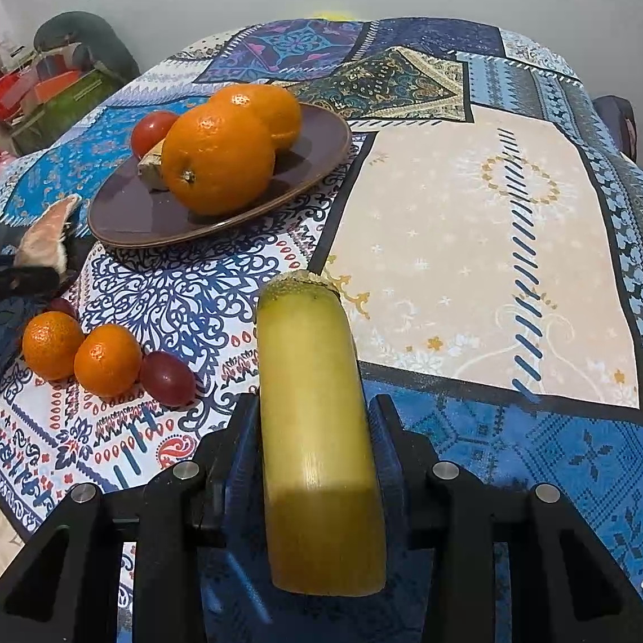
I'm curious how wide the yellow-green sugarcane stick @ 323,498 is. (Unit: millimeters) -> 33 millimeters.
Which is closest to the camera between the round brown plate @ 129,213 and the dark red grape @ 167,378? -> The dark red grape.
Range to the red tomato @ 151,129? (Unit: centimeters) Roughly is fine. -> 22 centimeters.
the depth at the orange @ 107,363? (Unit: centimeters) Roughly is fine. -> 13 centimeters.
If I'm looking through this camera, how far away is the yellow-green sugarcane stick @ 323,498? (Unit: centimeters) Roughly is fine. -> 9 centimeters.
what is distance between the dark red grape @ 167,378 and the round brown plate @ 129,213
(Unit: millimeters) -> 148 millimeters.
